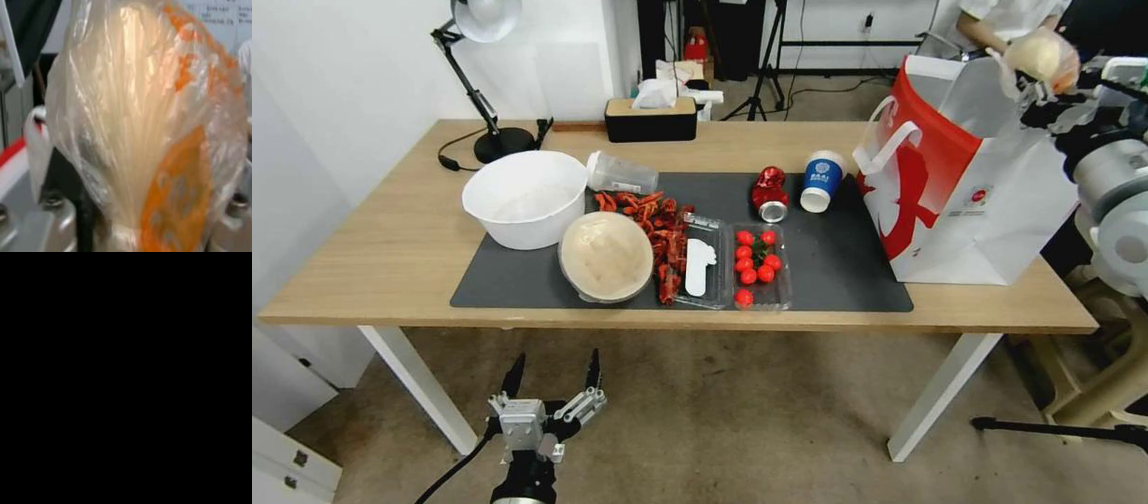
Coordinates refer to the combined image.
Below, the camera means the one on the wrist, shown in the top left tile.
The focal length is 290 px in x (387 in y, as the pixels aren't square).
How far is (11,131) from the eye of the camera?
185.2 centimetres

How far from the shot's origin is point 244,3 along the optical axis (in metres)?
2.462

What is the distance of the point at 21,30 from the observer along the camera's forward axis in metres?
1.086

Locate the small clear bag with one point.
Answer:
[146, 135]

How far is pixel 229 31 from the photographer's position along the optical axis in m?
2.493

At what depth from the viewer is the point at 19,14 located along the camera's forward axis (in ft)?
3.511

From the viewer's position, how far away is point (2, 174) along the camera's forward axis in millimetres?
257
